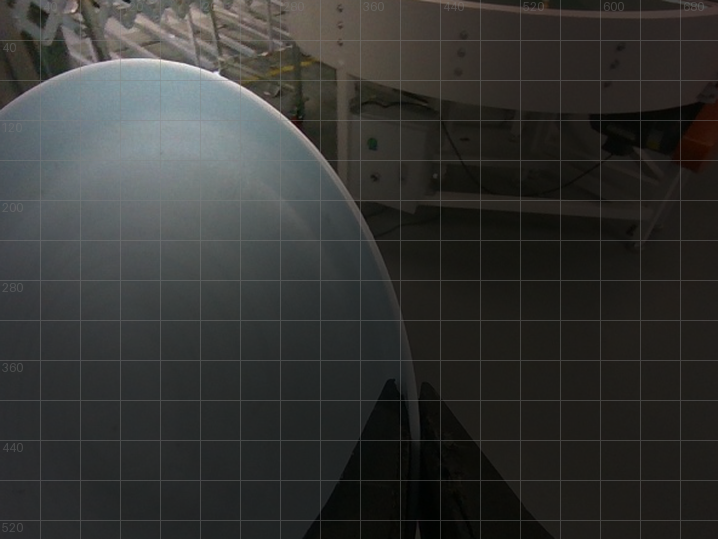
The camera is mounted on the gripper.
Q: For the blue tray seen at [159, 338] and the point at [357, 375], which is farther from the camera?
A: blue tray seen at [159, 338]
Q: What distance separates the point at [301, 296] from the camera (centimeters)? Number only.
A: 11.9
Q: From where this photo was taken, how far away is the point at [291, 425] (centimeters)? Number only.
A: 11.7
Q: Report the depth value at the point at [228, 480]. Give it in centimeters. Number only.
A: 12.1
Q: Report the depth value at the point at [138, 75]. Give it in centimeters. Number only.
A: 12.9
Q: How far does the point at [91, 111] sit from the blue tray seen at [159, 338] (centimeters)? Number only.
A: 6.7
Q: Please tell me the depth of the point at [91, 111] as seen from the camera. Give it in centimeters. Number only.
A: 13.8
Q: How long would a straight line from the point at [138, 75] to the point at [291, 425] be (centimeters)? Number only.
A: 9.9
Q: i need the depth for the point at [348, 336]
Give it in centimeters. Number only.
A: 10.9
